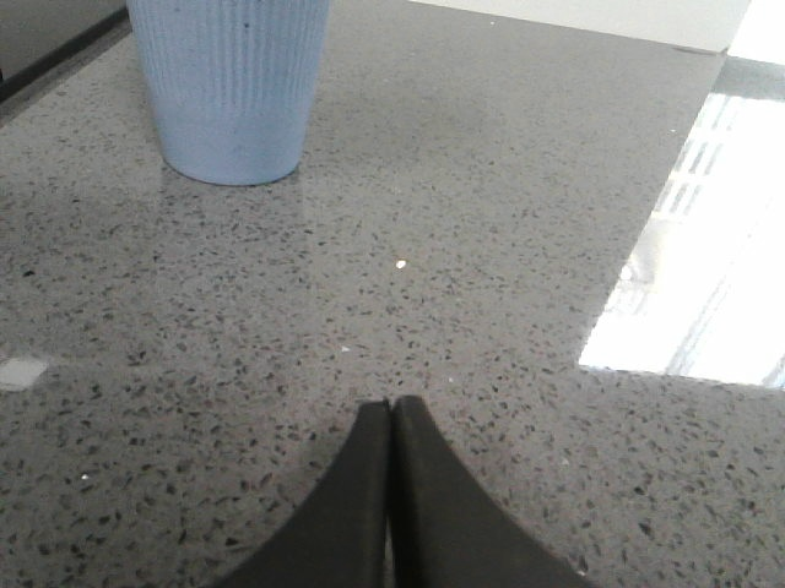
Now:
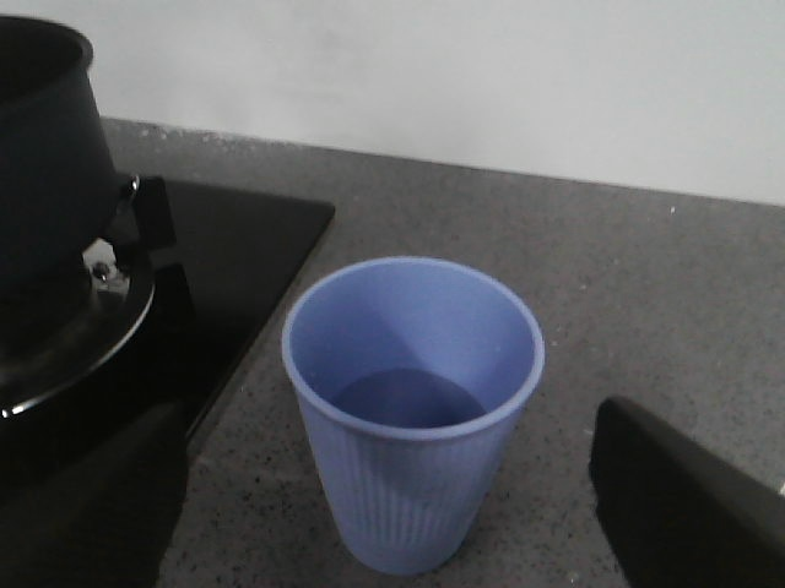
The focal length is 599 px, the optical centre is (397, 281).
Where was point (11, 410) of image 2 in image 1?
out of view
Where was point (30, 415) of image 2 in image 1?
out of view
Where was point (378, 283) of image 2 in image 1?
out of view
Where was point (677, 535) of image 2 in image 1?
on the gripper
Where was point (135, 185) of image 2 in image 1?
out of view
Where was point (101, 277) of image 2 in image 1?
out of view
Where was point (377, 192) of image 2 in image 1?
out of view
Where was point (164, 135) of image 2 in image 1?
out of view
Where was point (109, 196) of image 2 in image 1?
out of view
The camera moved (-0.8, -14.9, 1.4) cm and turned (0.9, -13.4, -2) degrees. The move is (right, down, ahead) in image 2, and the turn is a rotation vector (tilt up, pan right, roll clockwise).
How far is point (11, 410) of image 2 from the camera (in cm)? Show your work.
Same point in image 1: out of view, so can't triangulate
Depth ≈ 28.0 cm
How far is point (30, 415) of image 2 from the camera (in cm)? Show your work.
Same point in image 1: out of view, so can't triangulate
Depth ≈ 28.2 cm
